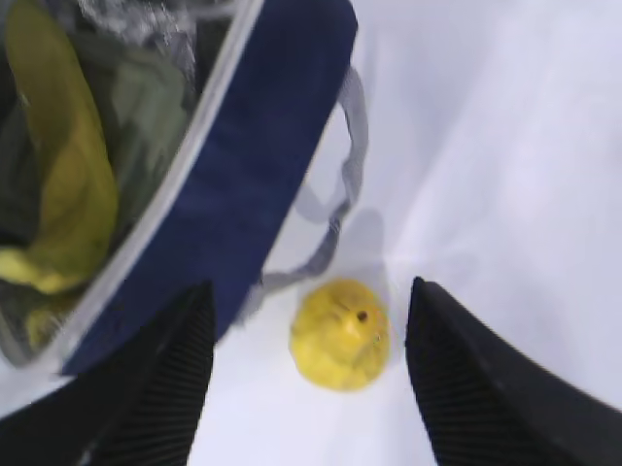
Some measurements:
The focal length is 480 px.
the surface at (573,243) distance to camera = 36.3 cm.
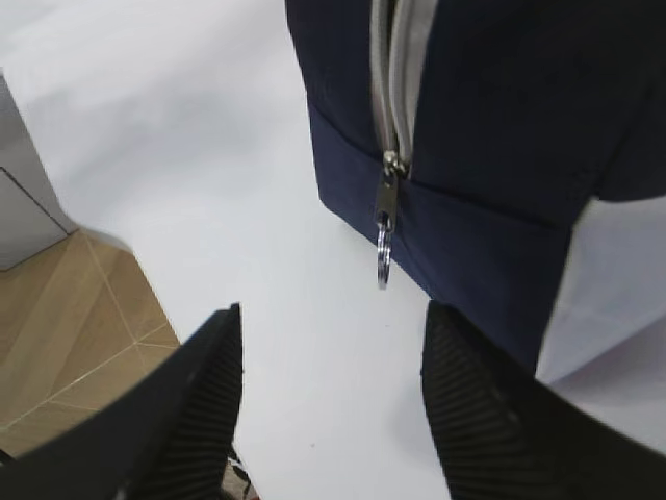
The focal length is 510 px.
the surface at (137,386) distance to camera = 8.3 cm.
